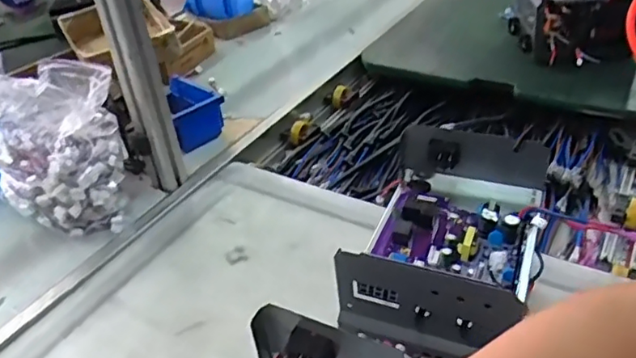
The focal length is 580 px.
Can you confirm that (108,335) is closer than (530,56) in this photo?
Yes

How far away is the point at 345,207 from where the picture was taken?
0.806 metres

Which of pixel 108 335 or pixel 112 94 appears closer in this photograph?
pixel 108 335

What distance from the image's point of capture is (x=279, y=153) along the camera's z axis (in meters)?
1.020

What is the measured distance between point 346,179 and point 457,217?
1.229ft

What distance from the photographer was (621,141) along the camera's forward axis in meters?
1.007

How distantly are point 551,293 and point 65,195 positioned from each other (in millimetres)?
605

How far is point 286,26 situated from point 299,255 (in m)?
0.854

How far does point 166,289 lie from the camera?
710mm

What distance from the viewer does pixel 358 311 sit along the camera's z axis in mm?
488

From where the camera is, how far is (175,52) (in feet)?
3.649

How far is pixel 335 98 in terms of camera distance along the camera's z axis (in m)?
1.116

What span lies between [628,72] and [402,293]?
2.664 ft

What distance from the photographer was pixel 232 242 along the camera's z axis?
779 mm

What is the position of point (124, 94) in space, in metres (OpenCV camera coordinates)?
(-0.262, -0.114, 0.799)

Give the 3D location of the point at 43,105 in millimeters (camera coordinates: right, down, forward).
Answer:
(-362, -98, 787)

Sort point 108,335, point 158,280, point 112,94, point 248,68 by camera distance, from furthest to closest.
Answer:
point 248,68
point 112,94
point 158,280
point 108,335

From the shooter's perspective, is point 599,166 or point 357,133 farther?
point 357,133

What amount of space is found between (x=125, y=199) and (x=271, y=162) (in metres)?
0.267

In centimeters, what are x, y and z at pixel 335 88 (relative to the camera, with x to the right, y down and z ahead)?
(3.4, -17.5, 111.2)

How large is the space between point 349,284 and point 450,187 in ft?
0.669

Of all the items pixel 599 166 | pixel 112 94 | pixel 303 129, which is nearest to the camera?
pixel 112 94

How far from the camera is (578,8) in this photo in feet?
3.353
